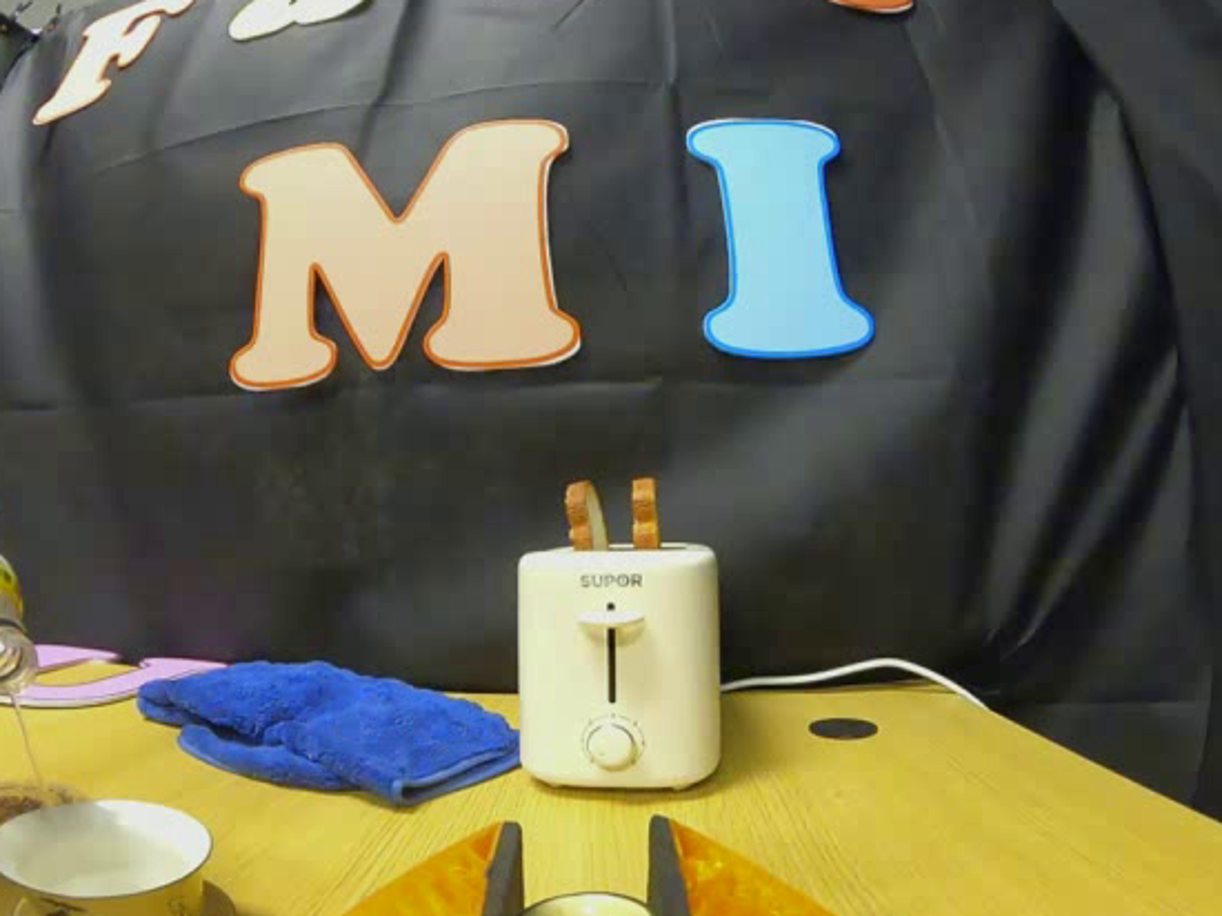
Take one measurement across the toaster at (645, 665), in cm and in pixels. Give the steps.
Physical size: about 12.8 cm
Opposite edges: (518, 665), (718, 665)
Apparent size = 718 - 518 = 200 px
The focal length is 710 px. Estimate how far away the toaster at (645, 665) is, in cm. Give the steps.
Distance = focal length * physical size / apparent size = 710 * 12.8 / 200 = 45.4 cm
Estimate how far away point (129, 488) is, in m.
0.763
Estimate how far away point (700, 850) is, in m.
0.131
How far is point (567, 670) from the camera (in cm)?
43.6
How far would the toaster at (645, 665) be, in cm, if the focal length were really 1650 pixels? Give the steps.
Distance = focal length * physical size / apparent size = 1650 * 12.8 / 200 = 105.6 cm
